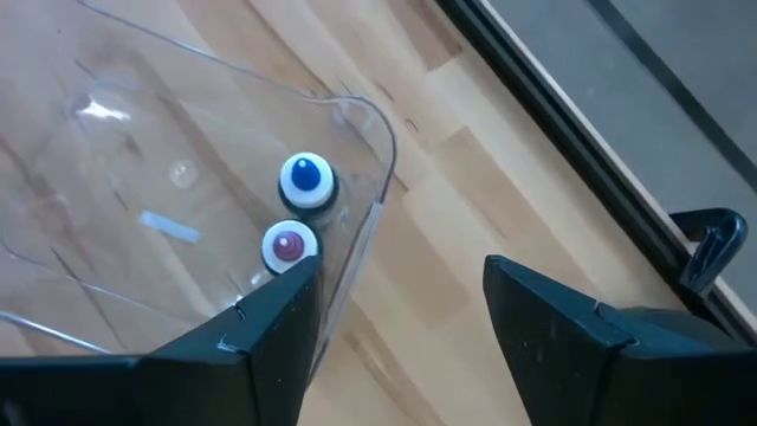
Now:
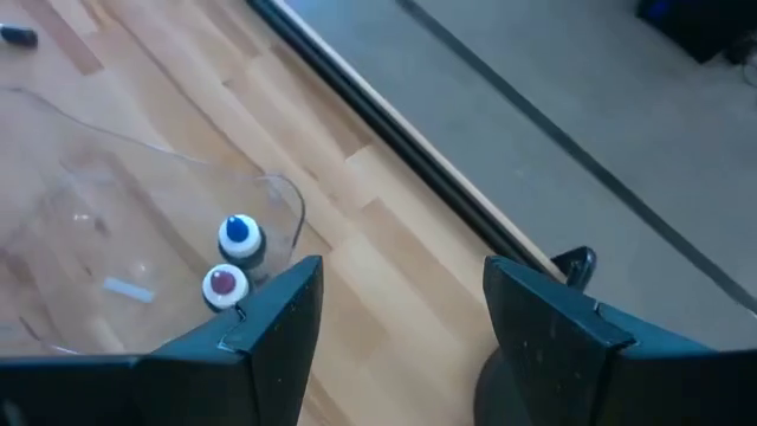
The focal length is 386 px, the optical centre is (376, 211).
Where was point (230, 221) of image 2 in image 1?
[297, 165]
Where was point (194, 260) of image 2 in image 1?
[244, 196]
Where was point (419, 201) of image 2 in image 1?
[516, 135]
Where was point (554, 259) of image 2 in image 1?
[673, 216]
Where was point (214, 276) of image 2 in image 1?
[277, 237]
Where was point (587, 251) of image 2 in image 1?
[735, 218]
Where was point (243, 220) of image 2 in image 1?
[313, 163]
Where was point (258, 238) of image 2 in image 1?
[331, 185]
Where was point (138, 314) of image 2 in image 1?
[182, 255]
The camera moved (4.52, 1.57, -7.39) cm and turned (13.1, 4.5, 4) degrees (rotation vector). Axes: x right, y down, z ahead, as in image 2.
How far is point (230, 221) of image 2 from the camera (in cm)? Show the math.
In image 1: (297, 165)
Lens distortion: small
Without the rotation = (297, 165) rotated by (-13.1, -4.5, -4) degrees = (265, 260)
Disparity in y = 260 - 221 = 39 px
Pixels from centre = 260 - 211 = 49 px
Depth = (focal length × move down - pixels from centre × move ahead) / disparity = (386 × 1.57 - 49 × (-7.39)) / 39 = (606.02 - (-362.11)) / 39 = 968.13 / 39 = 24.8 cm
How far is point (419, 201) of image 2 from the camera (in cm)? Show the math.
In image 1: (516, 135)
Lens distortion: small
Without the rotation = (516, 135) rotated by (-13.1, -4.5, -4) degrees = (478, 217)
Disparity in x = 478 - 419 = 59 px
Pixels from centre = 478 - 376 = 102 px
Depth = (focal length × move right - pixels from centre × move ahead) / disparity = (386 × 4.52 - 102 × (-7.39)) / 59 = (1744.72 - (-753.78)) / 59 = 2498.5 / 59 = 42.3 cm
